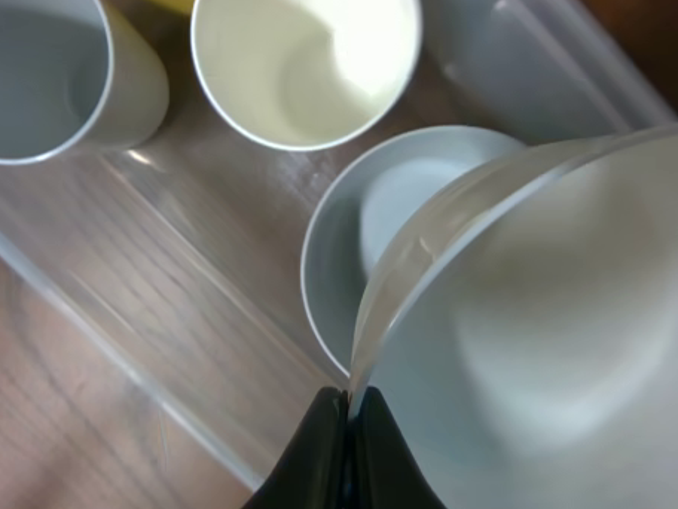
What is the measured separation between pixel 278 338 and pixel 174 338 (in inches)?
2.27

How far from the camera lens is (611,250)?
133 mm

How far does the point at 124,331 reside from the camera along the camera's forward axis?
0.267 metres

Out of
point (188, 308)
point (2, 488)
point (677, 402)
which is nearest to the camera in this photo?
point (677, 402)

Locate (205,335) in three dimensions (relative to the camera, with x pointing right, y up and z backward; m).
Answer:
(-0.073, -0.044, -0.266)

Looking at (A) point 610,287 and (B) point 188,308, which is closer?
(A) point 610,287

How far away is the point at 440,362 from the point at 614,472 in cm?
5.8

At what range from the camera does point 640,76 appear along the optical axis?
238 mm

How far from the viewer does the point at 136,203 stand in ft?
0.838

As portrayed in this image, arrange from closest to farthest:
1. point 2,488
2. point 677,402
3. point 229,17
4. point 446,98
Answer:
point 677,402 → point 229,17 → point 446,98 → point 2,488

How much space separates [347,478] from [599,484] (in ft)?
0.328

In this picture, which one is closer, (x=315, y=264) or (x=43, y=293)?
(x=315, y=264)

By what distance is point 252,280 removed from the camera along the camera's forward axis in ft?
0.854

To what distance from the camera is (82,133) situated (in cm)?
16.1

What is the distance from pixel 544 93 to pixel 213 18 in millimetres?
165

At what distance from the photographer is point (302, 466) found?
63 millimetres

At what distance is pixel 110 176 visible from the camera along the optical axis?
25.3cm

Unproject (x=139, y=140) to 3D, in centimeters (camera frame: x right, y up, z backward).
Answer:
(-9.6, 5.5, -23.2)

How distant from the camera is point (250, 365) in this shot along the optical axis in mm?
268

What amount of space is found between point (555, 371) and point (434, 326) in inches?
1.59

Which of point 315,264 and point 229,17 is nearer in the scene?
point 229,17

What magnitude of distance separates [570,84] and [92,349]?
29.0cm

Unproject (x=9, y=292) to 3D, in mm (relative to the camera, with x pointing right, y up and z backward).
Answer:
(-181, -21, -266)
